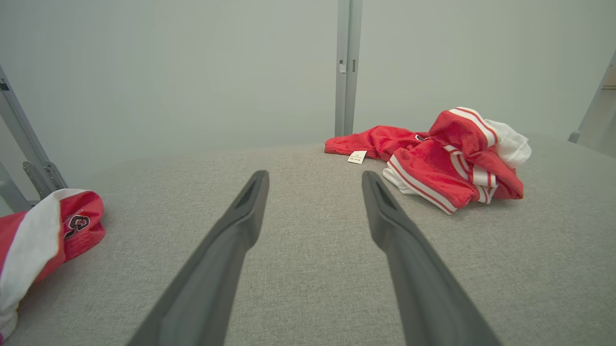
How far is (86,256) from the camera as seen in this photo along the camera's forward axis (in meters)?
0.25

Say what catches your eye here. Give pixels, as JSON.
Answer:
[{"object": "folded garment", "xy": [44, 240]}]

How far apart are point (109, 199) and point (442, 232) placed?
0.46 m

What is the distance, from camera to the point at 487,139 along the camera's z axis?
0.26 m

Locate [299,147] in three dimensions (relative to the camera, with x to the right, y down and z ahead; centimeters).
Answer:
(-1.8, -3.9, 48.7)

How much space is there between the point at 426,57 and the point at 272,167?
65.5 cm

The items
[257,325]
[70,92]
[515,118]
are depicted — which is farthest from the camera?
[515,118]

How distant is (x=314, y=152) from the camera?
0.46 meters

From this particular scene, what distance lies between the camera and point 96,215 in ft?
0.91

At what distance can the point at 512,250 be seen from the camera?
241 mm

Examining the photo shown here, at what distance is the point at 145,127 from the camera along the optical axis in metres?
0.75

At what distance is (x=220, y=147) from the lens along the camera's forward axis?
2.637ft

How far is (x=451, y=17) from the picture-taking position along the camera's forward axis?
2.264 ft

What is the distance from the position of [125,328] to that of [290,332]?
5.45 inches

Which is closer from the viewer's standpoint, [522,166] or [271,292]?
[271,292]

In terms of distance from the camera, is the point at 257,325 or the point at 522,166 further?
the point at 522,166

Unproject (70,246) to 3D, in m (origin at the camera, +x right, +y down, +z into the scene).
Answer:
(-0.262, 0.089, 0.247)

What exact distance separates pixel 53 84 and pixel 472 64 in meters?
1.30
